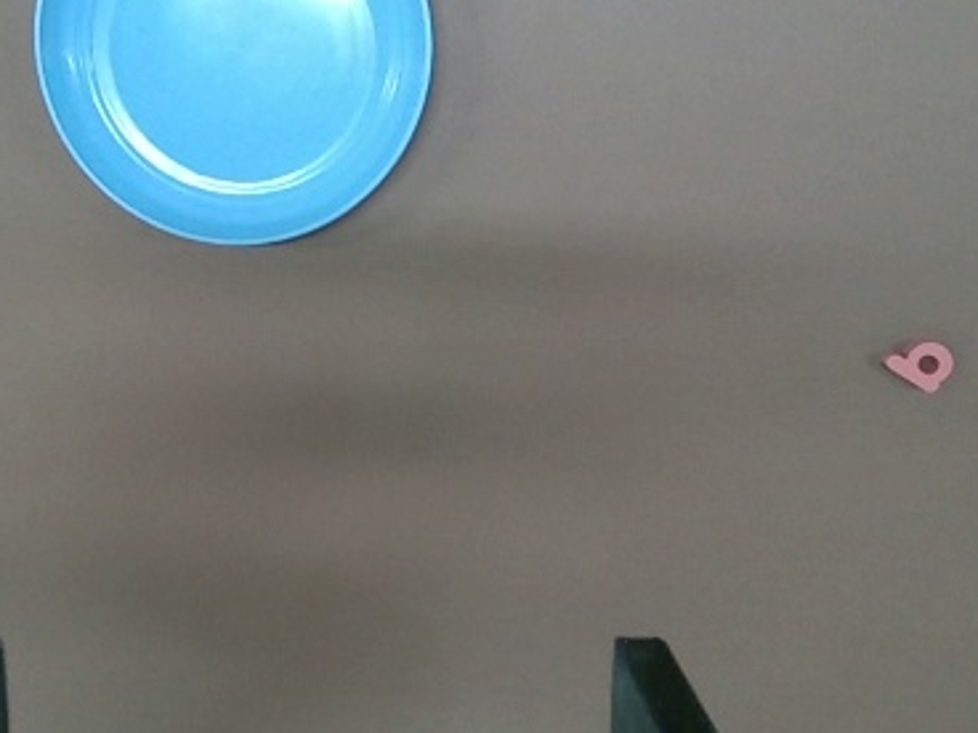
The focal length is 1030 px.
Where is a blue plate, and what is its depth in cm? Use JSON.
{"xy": [229, 33], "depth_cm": 52.4}
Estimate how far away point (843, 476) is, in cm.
56.2
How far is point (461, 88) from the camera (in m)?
0.528
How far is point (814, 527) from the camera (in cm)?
56.9
